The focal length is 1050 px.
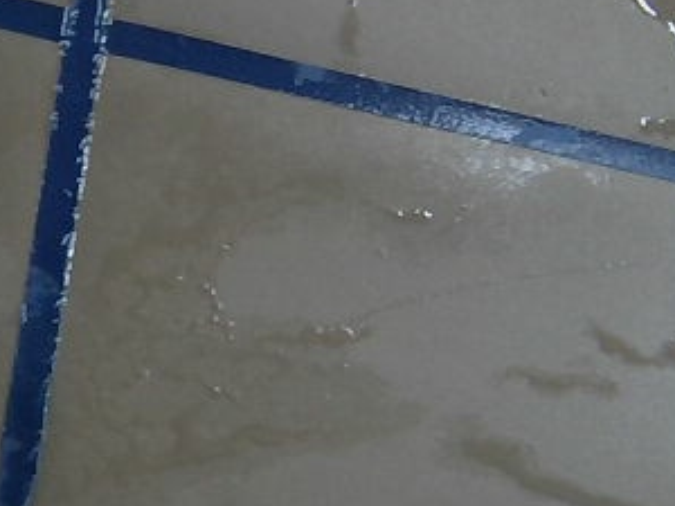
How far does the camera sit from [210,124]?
0.952 ft

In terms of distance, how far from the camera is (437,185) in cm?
30.8

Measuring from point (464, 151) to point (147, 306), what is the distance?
0.105m

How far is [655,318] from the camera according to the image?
322 mm

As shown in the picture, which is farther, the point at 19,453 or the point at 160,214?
the point at 160,214

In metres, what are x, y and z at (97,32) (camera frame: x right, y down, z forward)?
(-0.064, -0.059, 0.286)

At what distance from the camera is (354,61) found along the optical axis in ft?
1.011

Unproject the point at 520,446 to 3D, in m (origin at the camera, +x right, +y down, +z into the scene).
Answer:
(0.052, 0.055, 0.299)

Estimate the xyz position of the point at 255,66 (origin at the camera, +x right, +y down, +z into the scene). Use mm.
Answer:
(-23, -52, 298)

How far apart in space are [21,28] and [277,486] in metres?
0.139

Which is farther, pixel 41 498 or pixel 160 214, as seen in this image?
pixel 160 214

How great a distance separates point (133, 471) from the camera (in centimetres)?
26.3

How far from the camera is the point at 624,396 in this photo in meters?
0.312

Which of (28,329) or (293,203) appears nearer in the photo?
(28,329)

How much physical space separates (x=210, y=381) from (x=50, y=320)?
4.4cm

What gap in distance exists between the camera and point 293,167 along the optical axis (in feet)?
0.968

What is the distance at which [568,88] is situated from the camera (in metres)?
0.329

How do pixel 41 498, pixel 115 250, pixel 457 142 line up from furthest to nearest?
1. pixel 457 142
2. pixel 115 250
3. pixel 41 498

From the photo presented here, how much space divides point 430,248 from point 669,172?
8.5 centimetres

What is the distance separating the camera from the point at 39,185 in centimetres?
27.2

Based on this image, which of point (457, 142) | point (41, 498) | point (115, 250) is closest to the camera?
point (41, 498)

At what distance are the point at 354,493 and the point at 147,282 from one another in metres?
0.080
